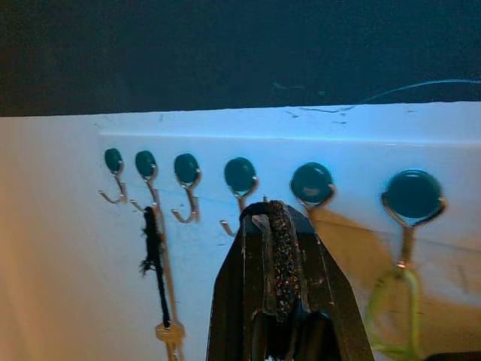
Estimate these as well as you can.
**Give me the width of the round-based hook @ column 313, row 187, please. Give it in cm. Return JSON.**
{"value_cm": 1.9}

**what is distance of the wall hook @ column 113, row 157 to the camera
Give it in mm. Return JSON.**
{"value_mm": 247}

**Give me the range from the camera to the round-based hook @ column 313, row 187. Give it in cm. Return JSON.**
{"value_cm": 14.0}

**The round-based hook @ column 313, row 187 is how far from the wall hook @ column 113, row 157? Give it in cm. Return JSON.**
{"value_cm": 17.5}

